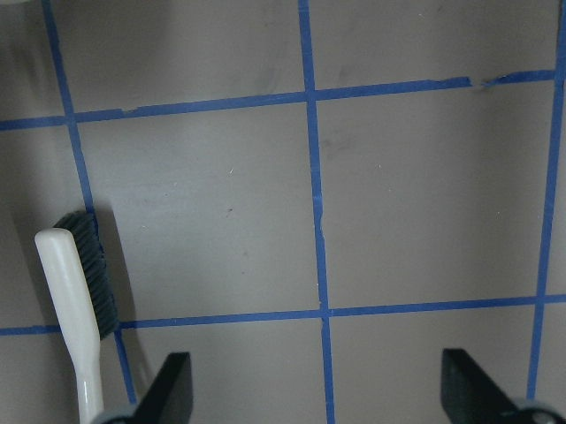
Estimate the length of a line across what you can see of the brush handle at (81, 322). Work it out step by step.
Real span ≈ 3.4 cm
Edge pixels: (61, 328), (95, 319)
Apparent span = sqrt((95 - 61)^2 + (328 - 319)^2) = 35 px
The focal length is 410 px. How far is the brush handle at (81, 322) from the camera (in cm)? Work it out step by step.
Distance from the camera = focal length * real span / apparent span = 410 * 3.4 / 35 = 39.8 cm
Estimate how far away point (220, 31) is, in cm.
38.9
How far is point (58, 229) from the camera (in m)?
0.396
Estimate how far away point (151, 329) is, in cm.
48.4
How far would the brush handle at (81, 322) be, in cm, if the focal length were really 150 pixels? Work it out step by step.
Distance from the camera = focal length * real span / apparent span = 150 * 3.4 / 35 = 14.6 cm
